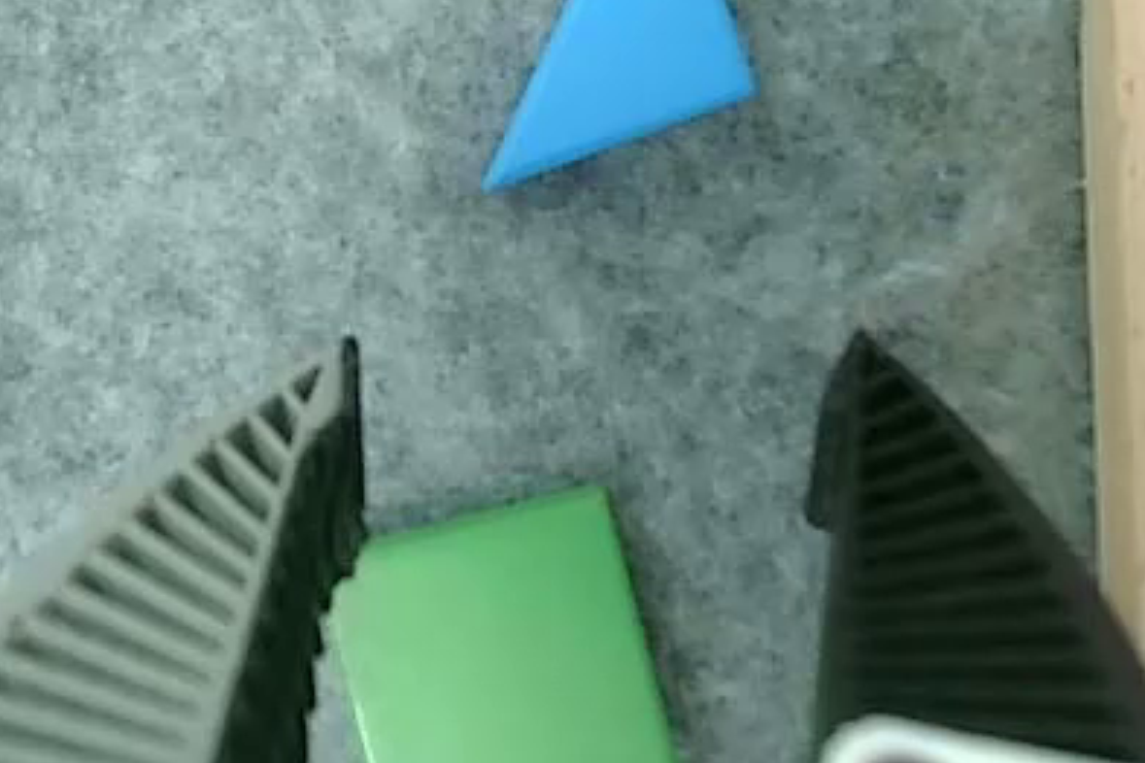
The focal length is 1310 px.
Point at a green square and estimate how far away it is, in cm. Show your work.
Location: (496, 674)
Edge pixels: (357, 711), (642, 637)
Apparent span = sqrt((642 - 357)^2 + (711 - 637)^2) = 294 px
Actual span: about 3.4 cm
Distance = focal length * actual span / apparent span = 1310 * 3.4 / 294 = 15.1 cm
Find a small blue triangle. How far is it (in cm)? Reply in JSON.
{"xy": [630, 33], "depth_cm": 15.2}
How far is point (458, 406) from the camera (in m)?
0.16
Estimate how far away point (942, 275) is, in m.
0.16
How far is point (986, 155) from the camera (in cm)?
16.1
